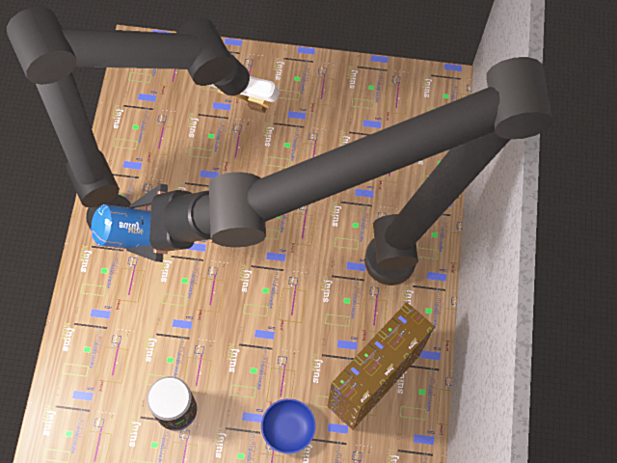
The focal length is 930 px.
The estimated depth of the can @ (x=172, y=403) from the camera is 5 feet.
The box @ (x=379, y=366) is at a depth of 5 feet.
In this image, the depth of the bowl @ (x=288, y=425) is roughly 5 feet.
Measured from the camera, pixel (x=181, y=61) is 4 feet away.
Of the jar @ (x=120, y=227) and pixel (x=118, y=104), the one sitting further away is pixel (x=118, y=104).
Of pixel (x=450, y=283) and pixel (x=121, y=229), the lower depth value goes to pixel (x=121, y=229).
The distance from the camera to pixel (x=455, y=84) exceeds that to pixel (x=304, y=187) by 2 feet.
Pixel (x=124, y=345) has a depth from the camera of 6 feet.
